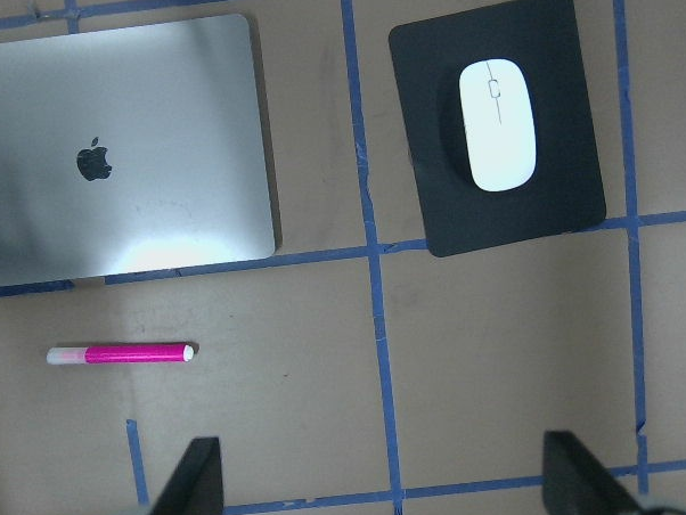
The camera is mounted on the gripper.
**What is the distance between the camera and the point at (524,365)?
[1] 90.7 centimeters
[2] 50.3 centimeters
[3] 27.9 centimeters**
[2]

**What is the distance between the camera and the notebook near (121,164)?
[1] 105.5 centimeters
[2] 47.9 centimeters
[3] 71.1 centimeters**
[2]

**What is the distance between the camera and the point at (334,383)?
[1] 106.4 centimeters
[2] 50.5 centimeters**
[2]

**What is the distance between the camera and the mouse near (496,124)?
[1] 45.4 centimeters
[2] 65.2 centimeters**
[1]

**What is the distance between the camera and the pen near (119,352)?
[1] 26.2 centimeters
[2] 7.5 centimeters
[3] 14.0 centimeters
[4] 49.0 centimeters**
[4]

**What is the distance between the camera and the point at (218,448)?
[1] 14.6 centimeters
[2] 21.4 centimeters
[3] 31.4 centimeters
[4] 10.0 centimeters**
[1]

